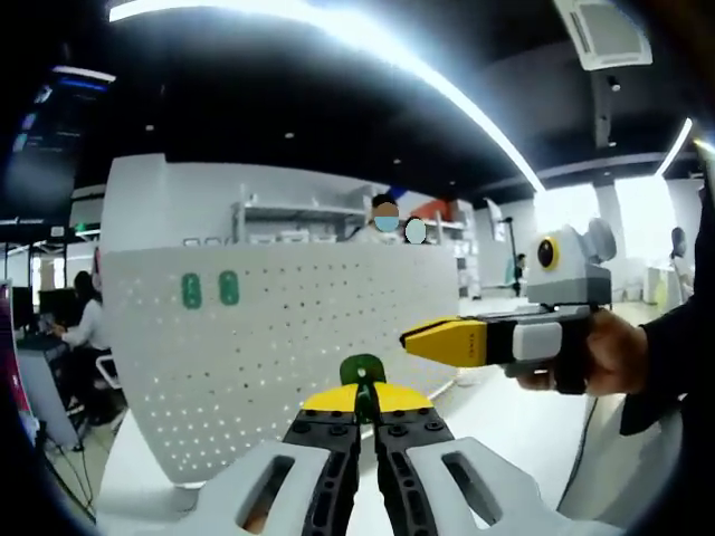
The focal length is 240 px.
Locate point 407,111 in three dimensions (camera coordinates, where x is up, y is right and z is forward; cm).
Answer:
(183.1, 51.1, 219.5)

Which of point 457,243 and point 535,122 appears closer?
point 535,122

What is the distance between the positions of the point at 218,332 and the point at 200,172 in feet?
9.466

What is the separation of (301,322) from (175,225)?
2.665m

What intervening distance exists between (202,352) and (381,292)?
309mm

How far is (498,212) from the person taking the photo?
198.6 cm

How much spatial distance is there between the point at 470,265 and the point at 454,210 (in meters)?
1.258

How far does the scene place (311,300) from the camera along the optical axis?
0.343m

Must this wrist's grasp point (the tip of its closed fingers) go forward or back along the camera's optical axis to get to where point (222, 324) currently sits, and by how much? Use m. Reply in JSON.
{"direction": "forward", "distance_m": 0.140}

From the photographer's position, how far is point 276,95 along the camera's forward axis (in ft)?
5.501

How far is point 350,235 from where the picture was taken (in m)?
3.266

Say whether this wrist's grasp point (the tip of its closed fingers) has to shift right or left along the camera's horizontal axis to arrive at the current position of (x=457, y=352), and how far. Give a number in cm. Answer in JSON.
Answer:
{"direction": "right", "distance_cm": 5.8}

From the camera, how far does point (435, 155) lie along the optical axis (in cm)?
314.3

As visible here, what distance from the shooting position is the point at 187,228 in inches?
82.43

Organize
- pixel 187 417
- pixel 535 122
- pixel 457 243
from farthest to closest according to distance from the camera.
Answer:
pixel 457 243 → pixel 535 122 → pixel 187 417

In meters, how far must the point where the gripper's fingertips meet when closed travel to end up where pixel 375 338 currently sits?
0.299

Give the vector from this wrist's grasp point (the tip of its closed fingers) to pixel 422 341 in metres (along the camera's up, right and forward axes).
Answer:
(0.011, 0.038, 0.008)

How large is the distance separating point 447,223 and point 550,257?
4240 mm

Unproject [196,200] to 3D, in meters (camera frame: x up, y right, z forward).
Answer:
(0.838, -1.909, 2.153)

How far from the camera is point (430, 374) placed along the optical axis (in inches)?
20.02

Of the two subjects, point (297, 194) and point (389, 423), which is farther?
point (297, 194)

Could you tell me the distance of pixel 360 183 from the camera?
3604 mm

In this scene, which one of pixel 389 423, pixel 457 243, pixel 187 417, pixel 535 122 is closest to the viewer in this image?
pixel 389 423

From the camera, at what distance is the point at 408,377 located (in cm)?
46.2

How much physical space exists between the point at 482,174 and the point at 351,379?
4721 millimetres

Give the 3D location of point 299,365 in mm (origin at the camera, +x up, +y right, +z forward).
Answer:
(-137, -92, 325)

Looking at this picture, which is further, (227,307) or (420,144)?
(420,144)
